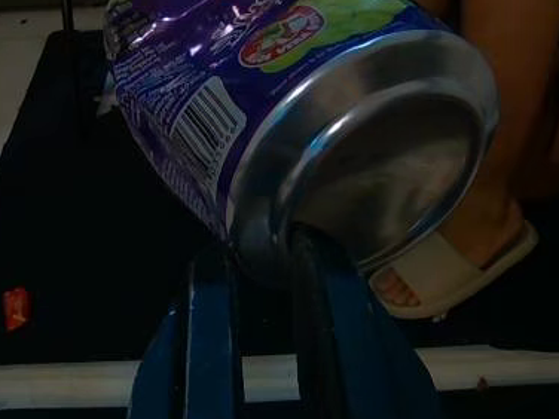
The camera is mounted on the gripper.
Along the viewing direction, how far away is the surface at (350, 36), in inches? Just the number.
3.9
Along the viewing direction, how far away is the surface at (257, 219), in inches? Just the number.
4.1
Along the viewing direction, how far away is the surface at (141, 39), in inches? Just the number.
5.3
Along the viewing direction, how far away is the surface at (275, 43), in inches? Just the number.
4.2
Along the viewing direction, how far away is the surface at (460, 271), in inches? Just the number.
34.8
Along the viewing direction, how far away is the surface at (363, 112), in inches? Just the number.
3.9
